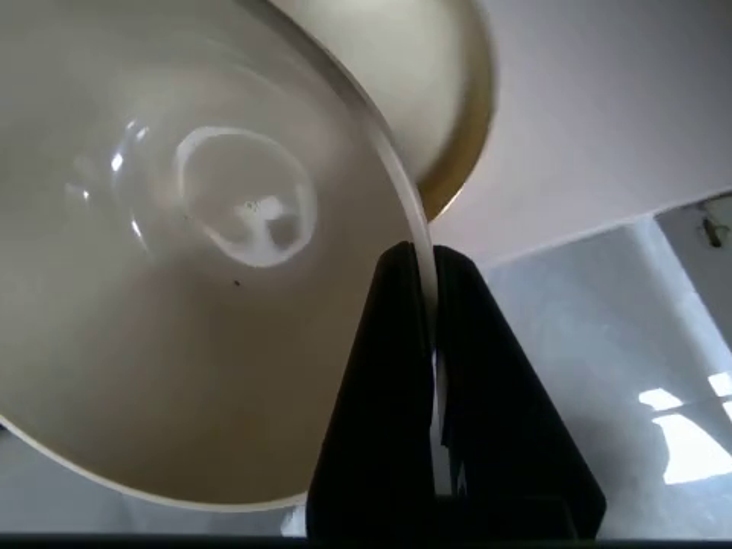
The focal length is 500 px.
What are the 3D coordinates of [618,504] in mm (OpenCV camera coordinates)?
(294, 267, 565)

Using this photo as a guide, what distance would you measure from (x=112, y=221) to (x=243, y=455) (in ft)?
0.334

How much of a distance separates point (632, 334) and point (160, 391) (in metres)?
0.499

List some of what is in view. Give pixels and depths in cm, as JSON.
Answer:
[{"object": "plate", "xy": [436, 93], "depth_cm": 21.4}, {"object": "bowl", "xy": [162, 229], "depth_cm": 20.3}]

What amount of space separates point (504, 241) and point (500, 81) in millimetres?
66

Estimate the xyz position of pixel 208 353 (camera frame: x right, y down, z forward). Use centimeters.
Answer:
(-6.2, 3.1, 19.9)

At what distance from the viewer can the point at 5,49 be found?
14.8 cm

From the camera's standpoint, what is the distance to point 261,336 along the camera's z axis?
0.653ft

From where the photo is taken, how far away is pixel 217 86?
16.9 cm

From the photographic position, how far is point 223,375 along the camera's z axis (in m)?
0.194

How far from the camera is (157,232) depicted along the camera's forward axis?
0.203m

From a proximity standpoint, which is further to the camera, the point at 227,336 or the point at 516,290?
the point at 516,290

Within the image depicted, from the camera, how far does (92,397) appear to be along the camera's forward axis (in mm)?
185

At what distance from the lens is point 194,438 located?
184 mm

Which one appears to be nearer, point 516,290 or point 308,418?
point 308,418

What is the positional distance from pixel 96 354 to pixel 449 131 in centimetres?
16.7

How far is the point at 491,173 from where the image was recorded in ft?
0.673
